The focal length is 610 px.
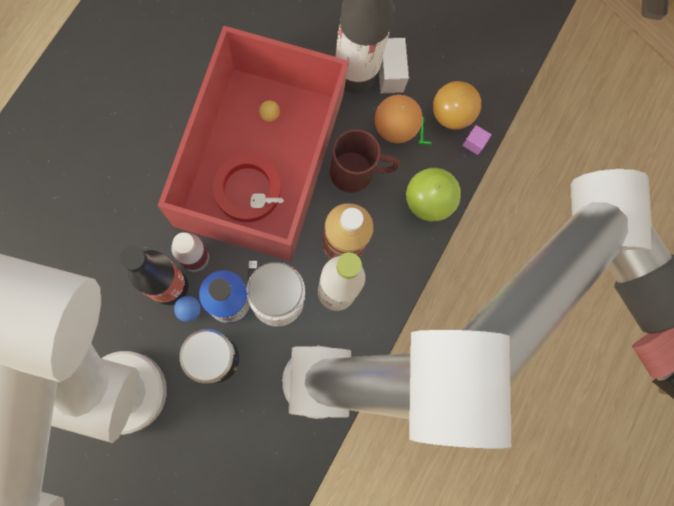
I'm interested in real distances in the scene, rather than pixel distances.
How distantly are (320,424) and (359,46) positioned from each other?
569 millimetres

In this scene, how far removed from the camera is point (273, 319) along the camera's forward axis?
862 millimetres

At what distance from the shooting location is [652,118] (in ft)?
6.829

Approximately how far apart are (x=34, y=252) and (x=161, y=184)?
9.10 inches

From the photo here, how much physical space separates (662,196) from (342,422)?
5.114 feet

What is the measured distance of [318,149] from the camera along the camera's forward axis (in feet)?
2.955

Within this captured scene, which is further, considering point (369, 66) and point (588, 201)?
point (369, 66)

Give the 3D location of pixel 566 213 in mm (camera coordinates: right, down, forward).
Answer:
(723, -125, 1993)

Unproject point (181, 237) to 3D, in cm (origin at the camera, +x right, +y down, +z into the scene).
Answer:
(-22.6, -2.2, 87.4)

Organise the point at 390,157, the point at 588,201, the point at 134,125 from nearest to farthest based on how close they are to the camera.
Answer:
1. the point at 588,201
2. the point at 390,157
3. the point at 134,125

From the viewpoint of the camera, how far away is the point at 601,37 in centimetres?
213.2

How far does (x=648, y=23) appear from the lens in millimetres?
2140

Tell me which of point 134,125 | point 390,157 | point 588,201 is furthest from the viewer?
point 134,125

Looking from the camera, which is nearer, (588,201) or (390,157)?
(588,201)

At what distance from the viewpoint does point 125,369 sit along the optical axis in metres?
0.726

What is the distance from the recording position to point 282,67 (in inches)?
39.13

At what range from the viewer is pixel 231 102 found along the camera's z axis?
1.031 meters

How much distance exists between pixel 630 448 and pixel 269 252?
56.39 inches

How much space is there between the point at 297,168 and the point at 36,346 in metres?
0.605

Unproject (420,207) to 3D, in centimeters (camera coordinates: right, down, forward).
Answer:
(12.8, -7.0, 95.7)

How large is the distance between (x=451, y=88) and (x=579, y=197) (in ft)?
1.136

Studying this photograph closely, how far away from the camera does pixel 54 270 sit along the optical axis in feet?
1.703
